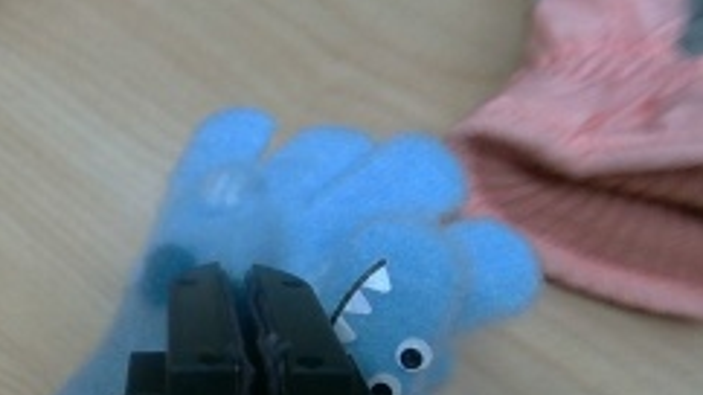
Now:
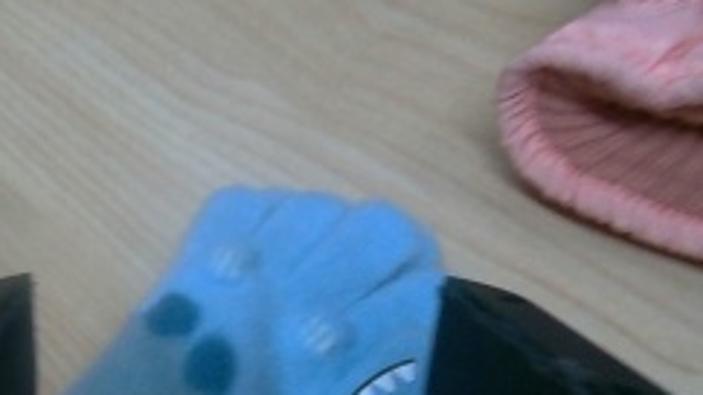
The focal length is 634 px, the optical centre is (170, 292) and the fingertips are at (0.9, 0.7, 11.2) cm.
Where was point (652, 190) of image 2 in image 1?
[575, 240]
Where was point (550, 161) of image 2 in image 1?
[489, 212]
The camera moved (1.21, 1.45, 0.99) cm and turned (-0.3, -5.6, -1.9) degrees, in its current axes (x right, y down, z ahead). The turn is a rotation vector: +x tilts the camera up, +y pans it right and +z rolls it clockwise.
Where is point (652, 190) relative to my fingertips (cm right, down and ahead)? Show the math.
Same point in image 1: (575, 240)
Lens distortion: small
Without the rotation = (575, 240) rotated by (0.3, 5.6, 1.9) degrees = (670, 248)
Shift in y = 248 - 190 = 58 px
Pixels from centre = 248 - 292 = -44 px
Depth = (focal length × move down - pixels from centre × move ahead) / shift = (634 × 1.45 - (-44) × 0.99) / 58 = (919.3 - (-43.56)) / 58 = 962.86 / 58 = 16.6 cm
Right of the camera ≈ 12.8 cm
Down from the camera ≈ -2.7 cm
Offset = (right, down, depth) - fingertips = (12.8, -2.7, 16.6) - (0.9, 0.7, 11.2) = (11.9, -3.4, 5.4) cm
Would the fingertips close on that exact spot? no
